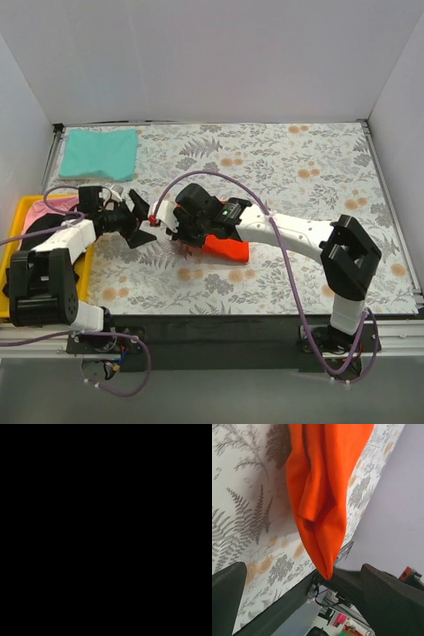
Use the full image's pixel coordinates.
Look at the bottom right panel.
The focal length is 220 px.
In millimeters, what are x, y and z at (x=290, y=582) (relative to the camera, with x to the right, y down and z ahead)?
(-57, 107, 435)

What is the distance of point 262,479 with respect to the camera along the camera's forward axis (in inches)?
8.19

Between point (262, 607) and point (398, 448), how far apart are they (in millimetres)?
699

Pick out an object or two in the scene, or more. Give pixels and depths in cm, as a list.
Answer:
- orange-red t-shirt (324, 489): 19.0 cm

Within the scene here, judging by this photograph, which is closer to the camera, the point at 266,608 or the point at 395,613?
the point at 395,613

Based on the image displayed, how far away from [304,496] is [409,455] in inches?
27.78

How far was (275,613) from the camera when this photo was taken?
0.447 m

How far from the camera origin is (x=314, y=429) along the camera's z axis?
176mm

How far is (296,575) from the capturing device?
45.1 centimetres

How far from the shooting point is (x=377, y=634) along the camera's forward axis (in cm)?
11.1

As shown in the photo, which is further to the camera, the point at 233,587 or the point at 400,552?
the point at 400,552

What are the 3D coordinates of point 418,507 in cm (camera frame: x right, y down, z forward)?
(35.6, -7.8, 79.5)

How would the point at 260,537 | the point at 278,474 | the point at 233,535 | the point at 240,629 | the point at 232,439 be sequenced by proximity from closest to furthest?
the point at 232,439, the point at 233,535, the point at 278,474, the point at 260,537, the point at 240,629

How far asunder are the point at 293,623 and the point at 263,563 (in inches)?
17.11

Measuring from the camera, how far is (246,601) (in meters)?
0.297

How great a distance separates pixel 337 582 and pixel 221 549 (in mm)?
119

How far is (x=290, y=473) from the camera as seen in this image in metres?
0.189

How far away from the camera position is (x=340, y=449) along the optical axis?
0.181 m
